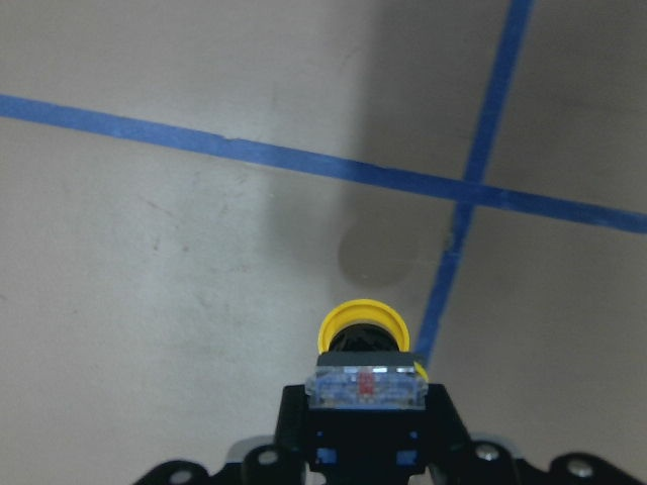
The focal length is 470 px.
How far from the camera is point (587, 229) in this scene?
234 mm

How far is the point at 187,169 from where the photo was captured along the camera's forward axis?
22.2 cm

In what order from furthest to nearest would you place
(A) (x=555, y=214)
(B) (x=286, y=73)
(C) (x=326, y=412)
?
(A) (x=555, y=214)
(B) (x=286, y=73)
(C) (x=326, y=412)

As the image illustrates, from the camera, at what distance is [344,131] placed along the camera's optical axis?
21.8cm

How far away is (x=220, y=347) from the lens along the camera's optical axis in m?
0.25

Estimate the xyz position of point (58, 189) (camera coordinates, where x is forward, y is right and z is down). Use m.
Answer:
(0.224, -0.128, -0.026)

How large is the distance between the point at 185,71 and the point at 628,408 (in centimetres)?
29.7

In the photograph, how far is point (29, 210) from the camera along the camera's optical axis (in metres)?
0.23

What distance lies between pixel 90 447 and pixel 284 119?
21.5cm

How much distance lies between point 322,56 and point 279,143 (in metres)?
0.04

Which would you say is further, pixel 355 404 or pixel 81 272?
pixel 81 272

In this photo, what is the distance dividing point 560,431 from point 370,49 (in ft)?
0.77

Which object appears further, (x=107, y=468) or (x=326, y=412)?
(x=107, y=468)

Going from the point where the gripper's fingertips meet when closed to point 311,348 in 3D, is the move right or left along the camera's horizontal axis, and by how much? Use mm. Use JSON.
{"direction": "left", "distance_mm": 20}

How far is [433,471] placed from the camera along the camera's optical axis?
0.14 m

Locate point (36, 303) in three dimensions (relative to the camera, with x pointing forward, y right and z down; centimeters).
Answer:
(24.0, -14.9, 3.1)

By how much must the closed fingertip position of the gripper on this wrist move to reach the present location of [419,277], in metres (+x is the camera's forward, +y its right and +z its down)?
(0.080, 0.035, -0.041)

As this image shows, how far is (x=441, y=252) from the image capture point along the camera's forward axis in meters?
0.24

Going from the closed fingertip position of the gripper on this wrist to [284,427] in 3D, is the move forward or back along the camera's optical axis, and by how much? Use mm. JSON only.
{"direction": "back", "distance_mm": 32}

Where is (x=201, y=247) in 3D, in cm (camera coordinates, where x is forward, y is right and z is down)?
(23.3, -6.2, 0.1)

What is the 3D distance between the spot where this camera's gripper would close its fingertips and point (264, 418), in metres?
0.12

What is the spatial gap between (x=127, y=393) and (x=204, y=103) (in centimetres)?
16.2

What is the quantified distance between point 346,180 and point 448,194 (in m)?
0.05

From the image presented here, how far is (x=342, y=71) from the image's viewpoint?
210mm

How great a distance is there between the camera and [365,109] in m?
0.21

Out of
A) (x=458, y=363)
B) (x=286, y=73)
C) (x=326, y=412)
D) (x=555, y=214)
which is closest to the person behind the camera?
(x=326, y=412)

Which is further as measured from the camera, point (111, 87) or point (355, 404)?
point (111, 87)
